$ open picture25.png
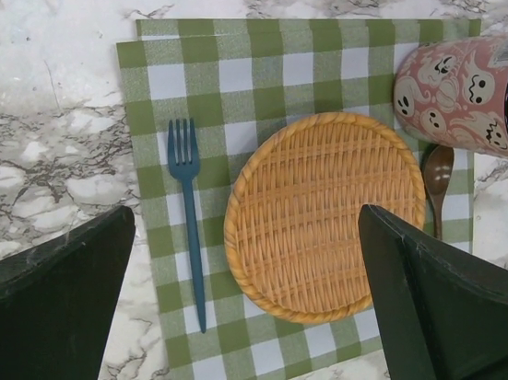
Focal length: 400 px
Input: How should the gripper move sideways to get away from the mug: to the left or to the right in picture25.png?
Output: left
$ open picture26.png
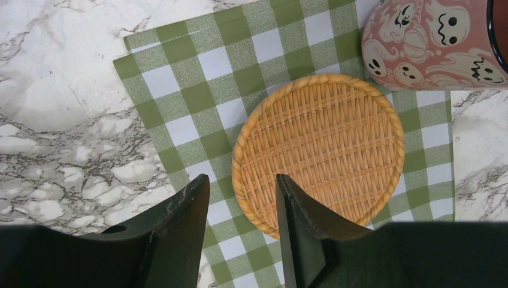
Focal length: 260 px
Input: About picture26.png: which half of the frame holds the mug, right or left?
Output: right
